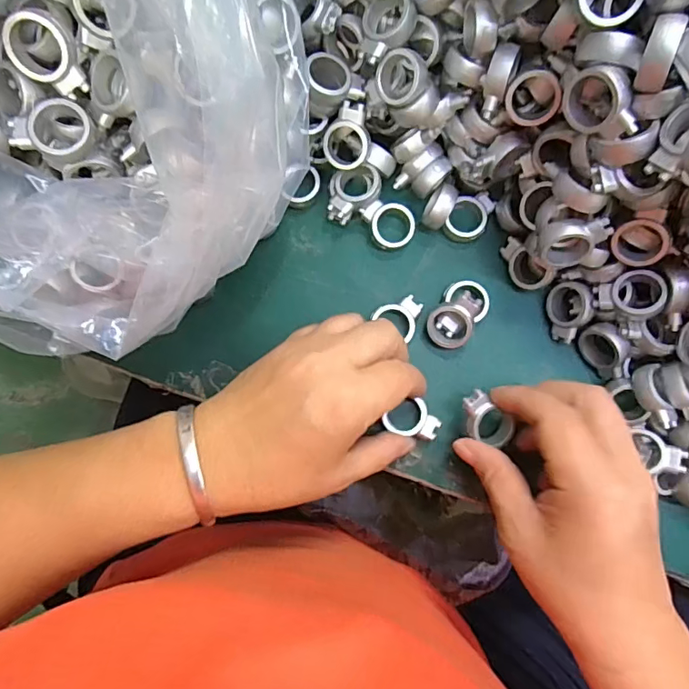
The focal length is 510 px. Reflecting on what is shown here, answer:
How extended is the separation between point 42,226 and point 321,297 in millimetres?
147

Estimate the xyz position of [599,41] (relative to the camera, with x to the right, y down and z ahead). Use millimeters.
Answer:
(106, -126, 211)

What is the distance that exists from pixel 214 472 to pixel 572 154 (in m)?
0.221

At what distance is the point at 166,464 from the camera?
0.719 feet

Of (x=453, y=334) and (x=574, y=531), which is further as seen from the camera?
(x=453, y=334)

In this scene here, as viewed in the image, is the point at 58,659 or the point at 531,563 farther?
the point at 531,563

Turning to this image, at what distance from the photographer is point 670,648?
0.221 metres

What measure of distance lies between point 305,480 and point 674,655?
0.178 metres

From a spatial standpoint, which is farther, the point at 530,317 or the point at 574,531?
the point at 530,317

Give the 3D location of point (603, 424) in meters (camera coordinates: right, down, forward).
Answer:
(0.120, 0.037, 0.236)

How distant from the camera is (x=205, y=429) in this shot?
0.226 metres

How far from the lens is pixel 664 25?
0.625 ft

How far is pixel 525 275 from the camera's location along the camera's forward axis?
296 mm

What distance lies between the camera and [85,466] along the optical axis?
218 mm

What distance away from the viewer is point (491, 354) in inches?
11.97

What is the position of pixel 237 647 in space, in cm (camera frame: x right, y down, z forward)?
(-4.0, 11.4, 19.0)

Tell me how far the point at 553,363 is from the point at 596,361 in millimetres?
23

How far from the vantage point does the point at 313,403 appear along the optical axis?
22.4cm

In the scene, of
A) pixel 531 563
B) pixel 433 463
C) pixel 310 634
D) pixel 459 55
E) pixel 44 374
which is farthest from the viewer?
pixel 44 374

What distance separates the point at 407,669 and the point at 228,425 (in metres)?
0.128

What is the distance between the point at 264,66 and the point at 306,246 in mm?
101

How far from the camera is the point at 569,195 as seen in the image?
9.57 inches

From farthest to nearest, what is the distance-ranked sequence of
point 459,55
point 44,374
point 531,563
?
point 44,374 → point 459,55 → point 531,563
